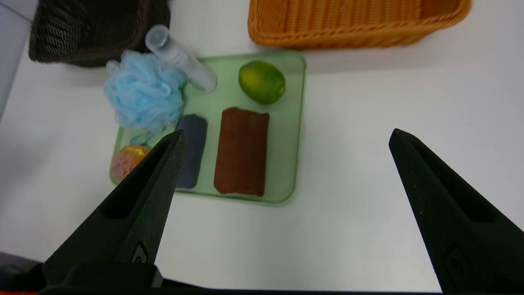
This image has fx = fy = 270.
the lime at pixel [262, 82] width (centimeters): 7.6
